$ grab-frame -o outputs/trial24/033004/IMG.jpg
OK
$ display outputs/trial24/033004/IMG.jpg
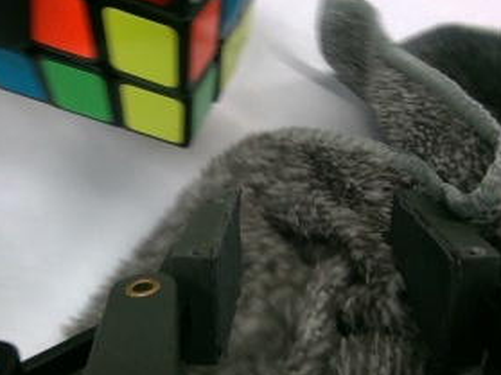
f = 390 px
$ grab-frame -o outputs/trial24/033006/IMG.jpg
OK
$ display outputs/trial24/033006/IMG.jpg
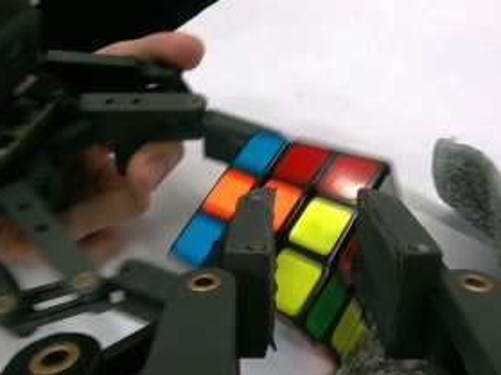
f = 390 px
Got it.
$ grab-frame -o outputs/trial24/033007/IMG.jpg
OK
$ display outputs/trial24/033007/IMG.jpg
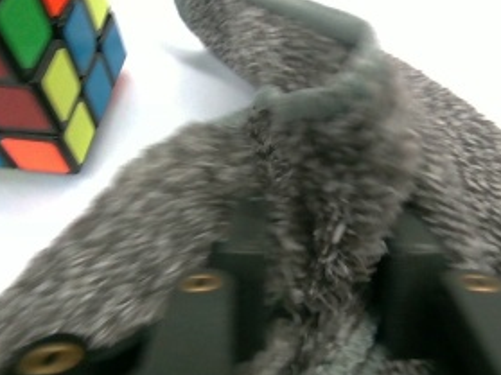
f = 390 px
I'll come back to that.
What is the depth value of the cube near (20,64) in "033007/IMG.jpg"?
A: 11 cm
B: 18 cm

A

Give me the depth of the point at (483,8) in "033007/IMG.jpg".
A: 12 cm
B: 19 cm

B

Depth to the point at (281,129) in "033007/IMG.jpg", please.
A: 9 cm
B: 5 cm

A

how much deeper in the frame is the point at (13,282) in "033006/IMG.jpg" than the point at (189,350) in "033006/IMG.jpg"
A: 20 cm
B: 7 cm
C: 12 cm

B

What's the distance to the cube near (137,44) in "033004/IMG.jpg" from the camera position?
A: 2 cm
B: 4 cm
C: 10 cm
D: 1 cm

C

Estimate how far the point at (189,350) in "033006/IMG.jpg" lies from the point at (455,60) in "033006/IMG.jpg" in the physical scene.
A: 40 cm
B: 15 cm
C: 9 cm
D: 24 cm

D

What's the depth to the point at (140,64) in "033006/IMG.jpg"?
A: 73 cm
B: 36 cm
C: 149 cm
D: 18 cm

D

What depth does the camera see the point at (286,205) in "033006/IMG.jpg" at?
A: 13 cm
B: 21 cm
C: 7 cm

A

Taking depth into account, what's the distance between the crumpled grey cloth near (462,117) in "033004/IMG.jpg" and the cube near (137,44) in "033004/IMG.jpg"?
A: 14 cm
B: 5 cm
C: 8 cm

C

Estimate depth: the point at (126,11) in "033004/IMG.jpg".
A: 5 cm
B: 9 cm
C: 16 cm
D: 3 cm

B

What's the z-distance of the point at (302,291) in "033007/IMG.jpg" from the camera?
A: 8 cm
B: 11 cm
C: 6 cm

A

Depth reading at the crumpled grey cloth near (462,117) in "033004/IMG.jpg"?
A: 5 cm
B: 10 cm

B

